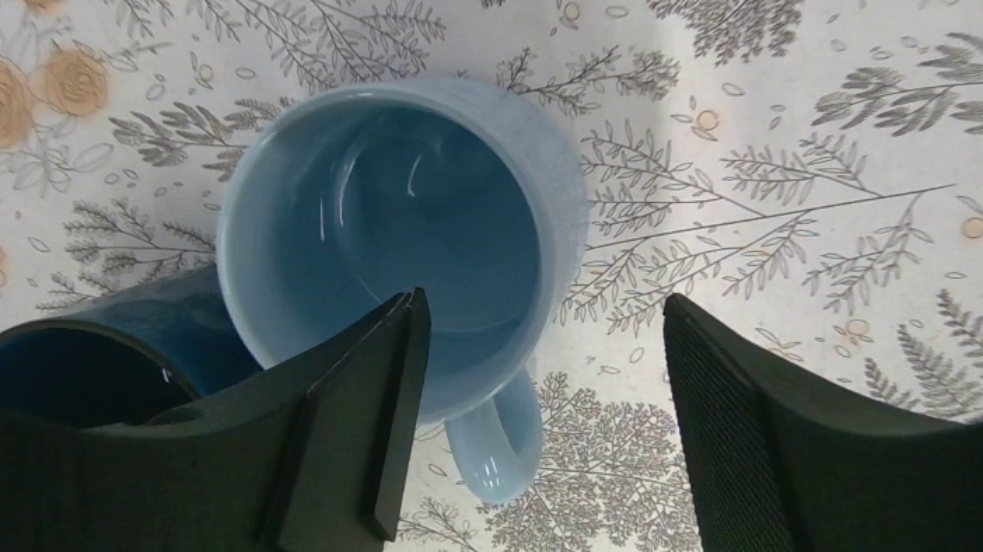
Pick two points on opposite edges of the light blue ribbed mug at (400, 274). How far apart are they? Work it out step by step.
Actual size: about 8.9 cm
Edges: (218, 238), (553, 305)
Size in the image = sqrt((553 - 218)^2 + (305 - 238)^2) = 342 px
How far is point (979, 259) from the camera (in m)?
0.224
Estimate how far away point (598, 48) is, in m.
0.223
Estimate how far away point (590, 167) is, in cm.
23.1
